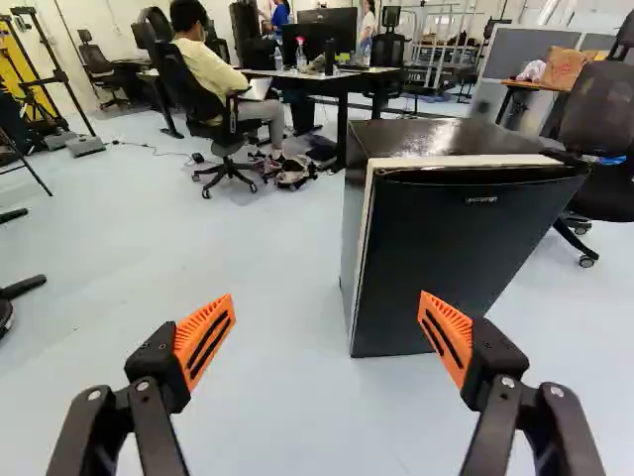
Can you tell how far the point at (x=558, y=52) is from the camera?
That's 2.11 m.
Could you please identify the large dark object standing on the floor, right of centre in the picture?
It is a small black refrigerator.
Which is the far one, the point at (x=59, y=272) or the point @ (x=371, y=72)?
The point @ (x=371, y=72), it's more distant.
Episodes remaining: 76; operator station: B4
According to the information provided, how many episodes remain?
76 episodes
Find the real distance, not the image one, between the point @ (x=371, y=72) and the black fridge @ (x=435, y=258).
It comes to 2.03 m.
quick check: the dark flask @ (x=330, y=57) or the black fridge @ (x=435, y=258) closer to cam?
The black fridge, it seems.
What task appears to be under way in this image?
The gripper appears to be opening or closing the door of a small refrigerator.
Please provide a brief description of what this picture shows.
The picture shows two gripper fingers with orange tips in front of a small black refrigerator on a pale floor, with people, desks and office chairs in the background.
